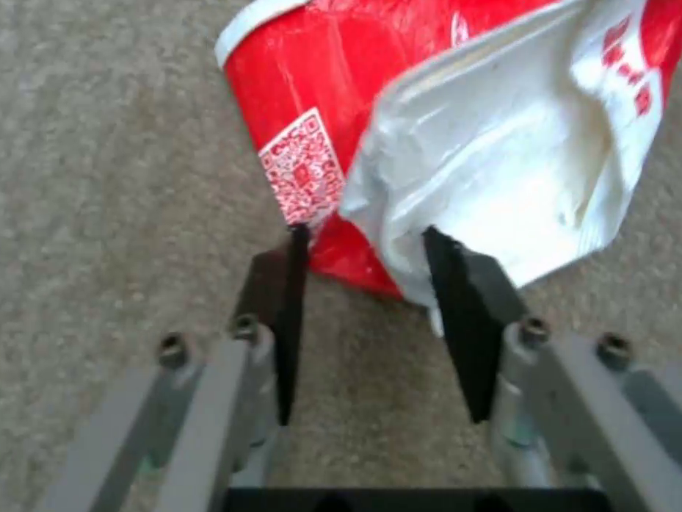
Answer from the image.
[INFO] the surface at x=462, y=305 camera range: 104 mm
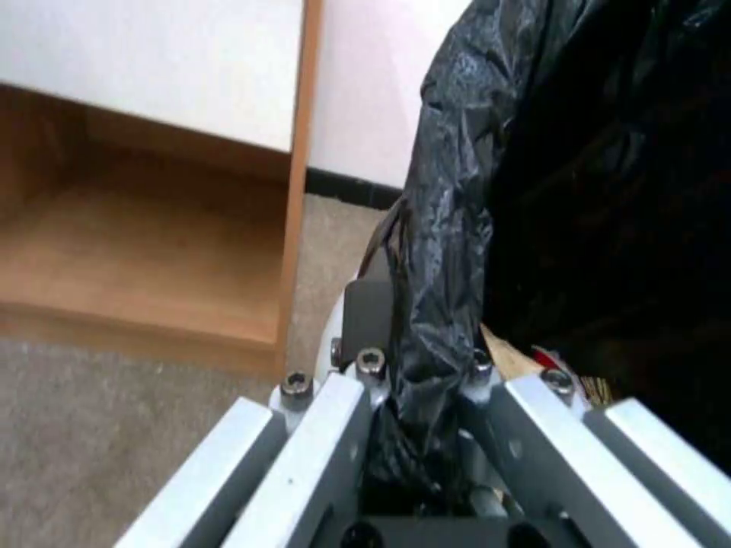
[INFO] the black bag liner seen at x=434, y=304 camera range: 95 mm
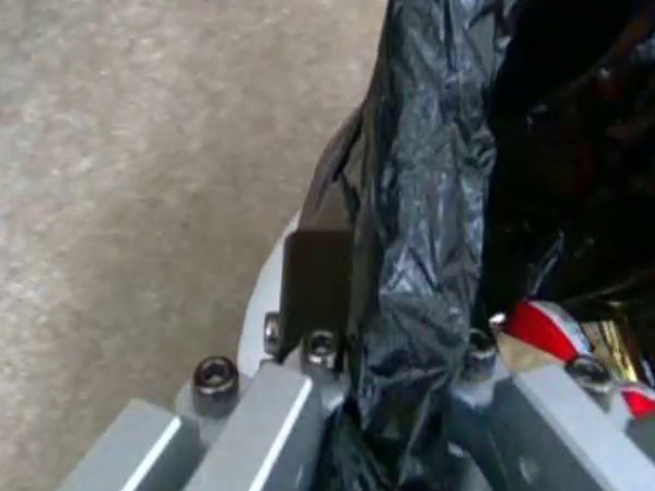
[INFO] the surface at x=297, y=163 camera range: 387 mm
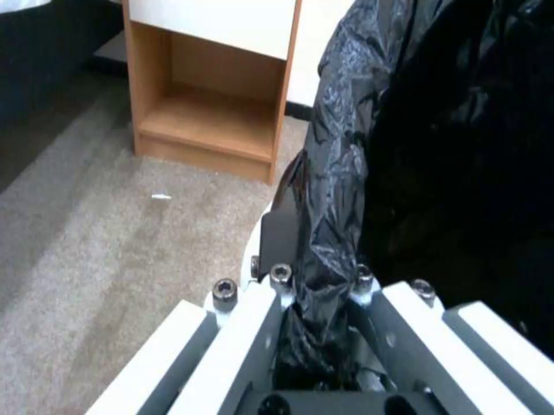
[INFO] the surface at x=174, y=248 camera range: 613 mm
